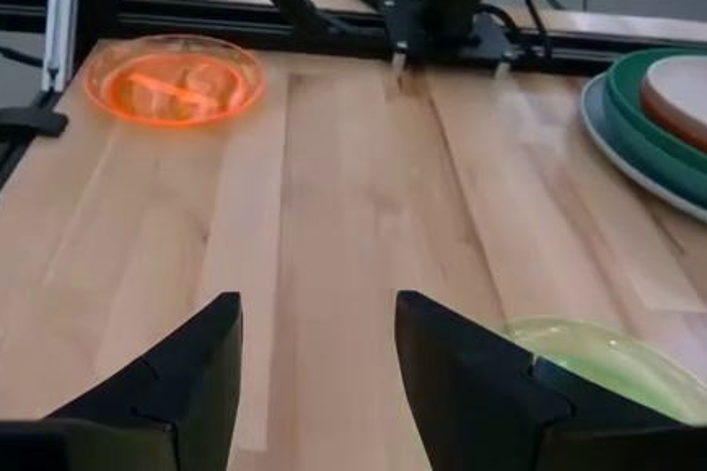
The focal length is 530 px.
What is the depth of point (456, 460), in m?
0.081
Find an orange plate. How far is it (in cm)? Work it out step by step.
Position in the image: (173, 80)
Edge pixels: (83, 80), (263, 80)
Size in pixels = 263 - 83 = 180 px
Actual size: about 15.3 cm
Distance from the camera = focal length * actual size / size in pixels = 530 * 15.3 / 180 = 45.0 cm
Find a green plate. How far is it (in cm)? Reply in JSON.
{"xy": [600, 354], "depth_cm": 29.3}
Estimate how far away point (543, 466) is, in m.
0.060
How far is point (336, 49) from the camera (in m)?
0.528
